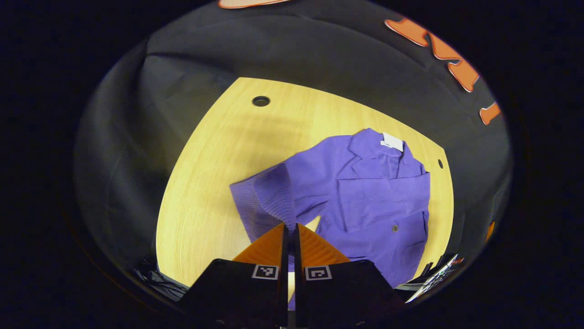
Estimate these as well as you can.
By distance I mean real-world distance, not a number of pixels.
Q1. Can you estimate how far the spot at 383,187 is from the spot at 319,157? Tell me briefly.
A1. It's about 20cm.

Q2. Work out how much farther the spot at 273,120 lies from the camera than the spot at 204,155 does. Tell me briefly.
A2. Roughly 7cm farther from the camera.

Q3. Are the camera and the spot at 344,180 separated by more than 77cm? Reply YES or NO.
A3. NO

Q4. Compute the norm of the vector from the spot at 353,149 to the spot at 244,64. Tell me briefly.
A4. roughly 48cm

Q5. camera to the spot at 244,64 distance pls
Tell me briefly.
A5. 36cm from the camera.

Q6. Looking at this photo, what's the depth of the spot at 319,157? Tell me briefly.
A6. 35cm from the camera.

